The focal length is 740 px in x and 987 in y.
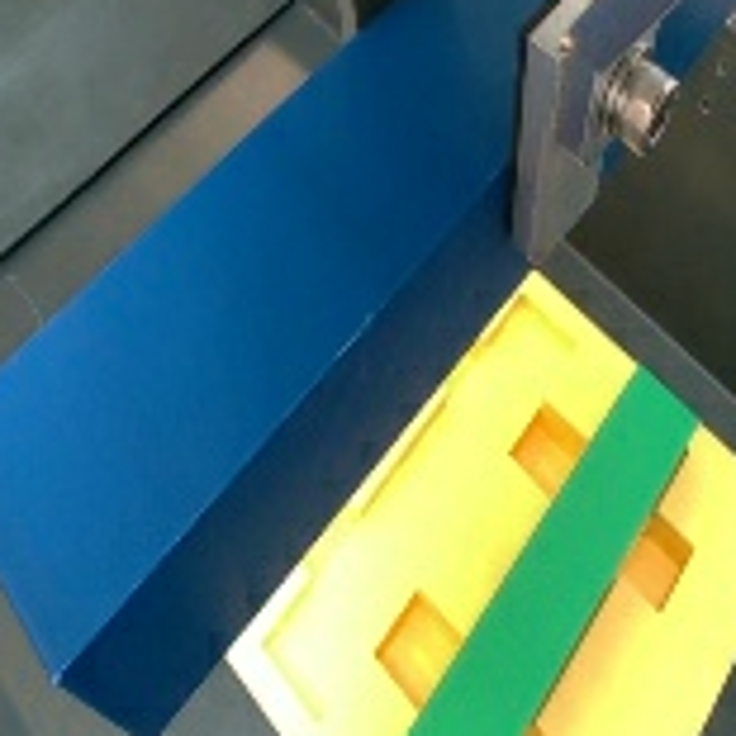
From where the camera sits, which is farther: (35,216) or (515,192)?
(35,216)

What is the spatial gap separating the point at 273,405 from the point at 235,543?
18 millimetres

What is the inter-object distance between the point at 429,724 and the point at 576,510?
0.322 feet

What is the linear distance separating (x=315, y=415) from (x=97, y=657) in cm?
4.0

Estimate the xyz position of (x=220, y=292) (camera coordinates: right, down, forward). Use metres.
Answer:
(-0.024, -0.010, 0.124)

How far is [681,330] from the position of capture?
1.490 feet

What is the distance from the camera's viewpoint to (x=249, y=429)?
0.114 metres

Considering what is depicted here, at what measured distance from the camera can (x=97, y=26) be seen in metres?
0.521

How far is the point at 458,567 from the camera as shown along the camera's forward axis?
1.200ft

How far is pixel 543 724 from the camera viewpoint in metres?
0.338

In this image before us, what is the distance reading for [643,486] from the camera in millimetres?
346

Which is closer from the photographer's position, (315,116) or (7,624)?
(315,116)

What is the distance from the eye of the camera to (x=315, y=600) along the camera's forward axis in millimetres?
373

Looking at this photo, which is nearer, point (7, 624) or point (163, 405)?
point (163, 405)

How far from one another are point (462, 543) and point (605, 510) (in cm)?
7.1

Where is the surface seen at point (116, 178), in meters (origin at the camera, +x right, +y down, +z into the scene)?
(-0.179, -0.102, 0.534)

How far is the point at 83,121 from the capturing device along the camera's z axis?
1.715 ft
